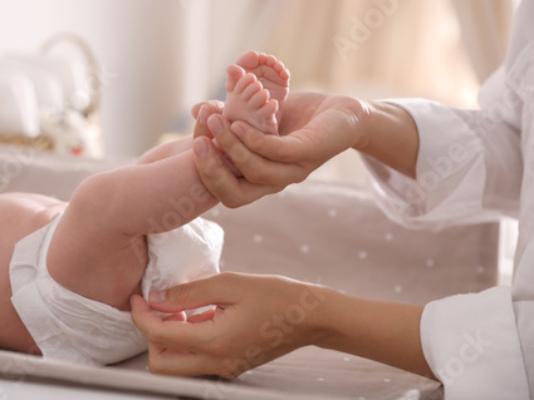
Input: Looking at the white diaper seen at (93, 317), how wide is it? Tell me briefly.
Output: Somewhere near 170 millimeters.
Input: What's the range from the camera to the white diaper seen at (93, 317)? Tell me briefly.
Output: I'd say 855 millimeters.
